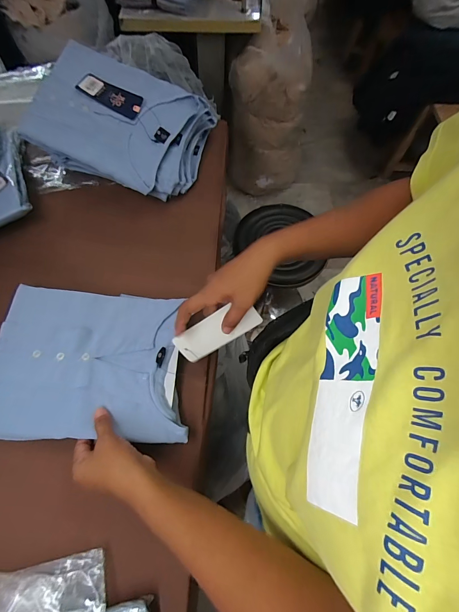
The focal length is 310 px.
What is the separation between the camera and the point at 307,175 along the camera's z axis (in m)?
1.774

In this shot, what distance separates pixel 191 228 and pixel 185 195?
0.273 feet

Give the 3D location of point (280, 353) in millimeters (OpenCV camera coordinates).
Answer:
(59, 55, 358)

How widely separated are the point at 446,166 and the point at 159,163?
0.469 metres

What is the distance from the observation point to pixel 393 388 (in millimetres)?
173

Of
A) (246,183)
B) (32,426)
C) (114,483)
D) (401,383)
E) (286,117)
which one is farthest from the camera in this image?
(246,183)

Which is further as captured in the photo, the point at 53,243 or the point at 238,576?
the point at 53,243

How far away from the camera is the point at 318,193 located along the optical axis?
5.803 feet

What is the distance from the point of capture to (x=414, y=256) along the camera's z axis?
204 mm

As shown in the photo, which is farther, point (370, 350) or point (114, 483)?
point (114, 483)

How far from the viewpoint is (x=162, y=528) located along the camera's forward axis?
0.946 ft

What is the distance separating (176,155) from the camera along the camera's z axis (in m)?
0.602

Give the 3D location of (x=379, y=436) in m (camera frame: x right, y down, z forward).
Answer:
(0.080, 0.069, 0.164)

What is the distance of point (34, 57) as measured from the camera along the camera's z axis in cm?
146.2

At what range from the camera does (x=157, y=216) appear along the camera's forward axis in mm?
598

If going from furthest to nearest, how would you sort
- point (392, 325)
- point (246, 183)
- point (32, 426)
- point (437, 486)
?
point (246, 183)
point (32, 426)
point (392, 325)
point (437, 486)

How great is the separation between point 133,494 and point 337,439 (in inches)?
9.38

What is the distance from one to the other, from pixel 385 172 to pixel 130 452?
1.952 metres

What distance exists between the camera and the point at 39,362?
428mm

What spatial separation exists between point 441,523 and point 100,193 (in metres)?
0.679

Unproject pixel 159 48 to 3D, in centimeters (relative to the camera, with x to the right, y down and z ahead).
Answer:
(-17.8, -65.7, 78.9)

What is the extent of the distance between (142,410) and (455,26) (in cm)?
234.4
